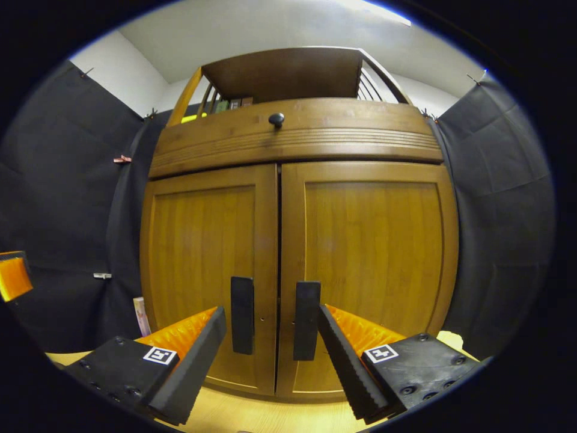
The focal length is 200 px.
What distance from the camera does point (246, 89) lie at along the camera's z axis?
0.607 meters

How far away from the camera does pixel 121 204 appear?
68.4 centimetres

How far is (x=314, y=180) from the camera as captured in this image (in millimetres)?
254

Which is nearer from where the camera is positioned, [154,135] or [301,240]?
[301,240]

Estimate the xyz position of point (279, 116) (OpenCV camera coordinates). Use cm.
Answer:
(-1.1, -17.7, 26.4)

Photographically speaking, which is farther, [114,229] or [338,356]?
[114,229]

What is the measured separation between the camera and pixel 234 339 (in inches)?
7.91

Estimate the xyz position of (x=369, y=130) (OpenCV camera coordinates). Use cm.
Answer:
(13.0, -15.3, 25.6)

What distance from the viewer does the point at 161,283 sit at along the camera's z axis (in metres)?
0.264

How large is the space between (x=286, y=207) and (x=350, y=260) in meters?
0.115

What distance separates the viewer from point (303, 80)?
0.560 m

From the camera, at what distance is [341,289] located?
0.229 metres

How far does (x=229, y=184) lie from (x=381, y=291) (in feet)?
0.908

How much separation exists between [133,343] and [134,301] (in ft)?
1.733

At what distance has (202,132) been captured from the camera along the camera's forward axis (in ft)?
1.000

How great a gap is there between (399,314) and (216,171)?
0.368 m

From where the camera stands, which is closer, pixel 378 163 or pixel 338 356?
pixel 338 356

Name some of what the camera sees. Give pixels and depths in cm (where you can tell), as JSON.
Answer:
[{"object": "pale wooden floor", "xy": [268, 412]}, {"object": "round knob", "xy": [276, 119], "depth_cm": 26.4}, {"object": "double-door shoe cabinet", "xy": [299, 240], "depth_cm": 24.6}]
